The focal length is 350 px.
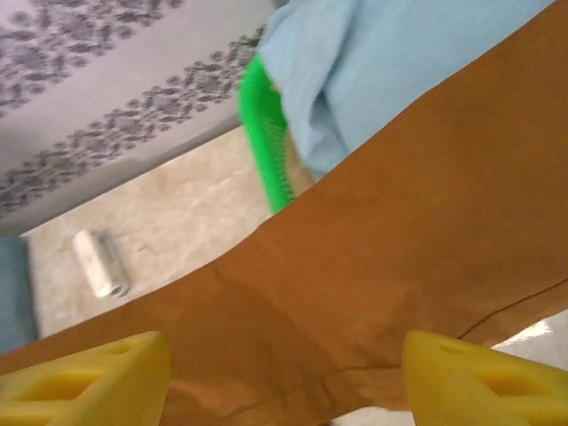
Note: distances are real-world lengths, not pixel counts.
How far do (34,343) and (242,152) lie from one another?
37.0 cm

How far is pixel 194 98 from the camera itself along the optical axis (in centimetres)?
43.5

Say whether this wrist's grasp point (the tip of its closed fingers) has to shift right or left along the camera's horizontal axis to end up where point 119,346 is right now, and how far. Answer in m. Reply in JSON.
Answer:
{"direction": "left", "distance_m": 0.039}

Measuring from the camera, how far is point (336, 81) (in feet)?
0.889

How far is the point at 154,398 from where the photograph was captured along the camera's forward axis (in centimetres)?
8.4

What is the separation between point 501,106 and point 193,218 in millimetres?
370

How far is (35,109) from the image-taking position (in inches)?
15.18

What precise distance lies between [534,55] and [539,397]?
0.667 feet

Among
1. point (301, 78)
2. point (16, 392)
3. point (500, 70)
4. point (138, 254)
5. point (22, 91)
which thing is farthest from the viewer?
point (138, 254)

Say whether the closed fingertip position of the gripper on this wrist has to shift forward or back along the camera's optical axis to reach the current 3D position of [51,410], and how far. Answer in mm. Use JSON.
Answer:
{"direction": "back", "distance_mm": 36}

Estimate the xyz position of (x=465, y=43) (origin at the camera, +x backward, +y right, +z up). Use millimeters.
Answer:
(-223, 117, 112)

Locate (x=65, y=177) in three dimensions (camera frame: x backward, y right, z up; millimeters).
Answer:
(-502, -317, 58)

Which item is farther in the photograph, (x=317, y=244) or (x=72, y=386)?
(x=317, y=244)

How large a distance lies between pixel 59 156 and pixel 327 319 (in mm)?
408

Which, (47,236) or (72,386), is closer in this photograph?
(72,386)

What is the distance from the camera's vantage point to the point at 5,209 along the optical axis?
53.3 centimetres

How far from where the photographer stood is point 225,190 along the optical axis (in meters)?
0.459

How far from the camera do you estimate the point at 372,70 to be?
255 mm

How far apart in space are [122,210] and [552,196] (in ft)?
1.655

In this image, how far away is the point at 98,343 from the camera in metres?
0.438

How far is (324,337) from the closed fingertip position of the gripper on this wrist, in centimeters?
27.1

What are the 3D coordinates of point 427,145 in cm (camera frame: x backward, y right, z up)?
(-21.6, 8.9, 4.5)

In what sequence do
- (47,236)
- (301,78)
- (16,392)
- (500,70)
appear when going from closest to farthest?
(16,392) < (500,70) < (301,78) < (47,236)

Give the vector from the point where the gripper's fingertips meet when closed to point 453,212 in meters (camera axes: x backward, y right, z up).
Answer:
(-0.119, 0.103, 0.038)

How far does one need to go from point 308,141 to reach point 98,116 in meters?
0.287

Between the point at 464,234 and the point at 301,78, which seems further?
the point at 301,78

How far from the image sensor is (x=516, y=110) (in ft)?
0.647
